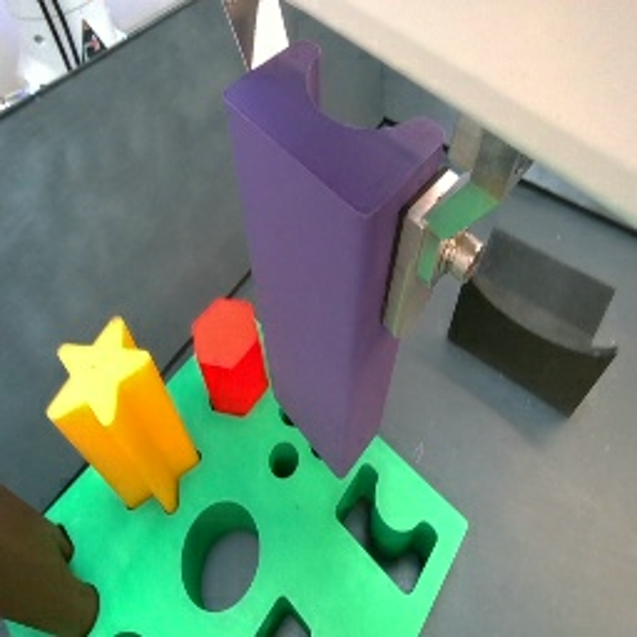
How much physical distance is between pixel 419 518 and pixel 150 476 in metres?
0.18

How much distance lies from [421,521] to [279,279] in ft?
0.58

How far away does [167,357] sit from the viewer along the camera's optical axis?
38.4 centimetres

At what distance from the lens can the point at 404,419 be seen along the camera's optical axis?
1.167ft

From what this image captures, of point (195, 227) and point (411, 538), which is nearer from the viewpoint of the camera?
point (411, 538)

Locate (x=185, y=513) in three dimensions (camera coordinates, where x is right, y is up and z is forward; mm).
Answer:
(-88, -101, 272)

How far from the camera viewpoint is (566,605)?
28.0 centimetres

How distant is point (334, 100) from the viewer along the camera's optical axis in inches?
20.59

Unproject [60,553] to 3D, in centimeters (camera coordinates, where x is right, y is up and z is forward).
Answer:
(-16.4, -11.5, 25.3)

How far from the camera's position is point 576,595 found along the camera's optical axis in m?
0.28

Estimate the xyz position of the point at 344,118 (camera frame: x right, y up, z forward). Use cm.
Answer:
(4.6, 20.8, 53.2)

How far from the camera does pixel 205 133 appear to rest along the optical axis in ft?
1.37

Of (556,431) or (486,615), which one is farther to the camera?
(556,431)

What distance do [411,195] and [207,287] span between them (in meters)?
0.33

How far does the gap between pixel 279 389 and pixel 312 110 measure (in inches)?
5.37

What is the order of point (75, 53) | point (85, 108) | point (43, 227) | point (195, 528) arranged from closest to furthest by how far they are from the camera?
point (195, 528)
point (43, 227)
point (85, 108)
point (75, 53)

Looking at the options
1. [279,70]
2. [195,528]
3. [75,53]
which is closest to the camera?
[279,70]

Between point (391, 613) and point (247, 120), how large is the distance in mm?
227

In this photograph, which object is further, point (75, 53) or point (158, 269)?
point (75, 53)

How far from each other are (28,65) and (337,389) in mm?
568

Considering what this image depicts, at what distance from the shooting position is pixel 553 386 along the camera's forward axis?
0.34 meters

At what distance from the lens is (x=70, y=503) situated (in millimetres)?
278

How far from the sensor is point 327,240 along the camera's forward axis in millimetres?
120
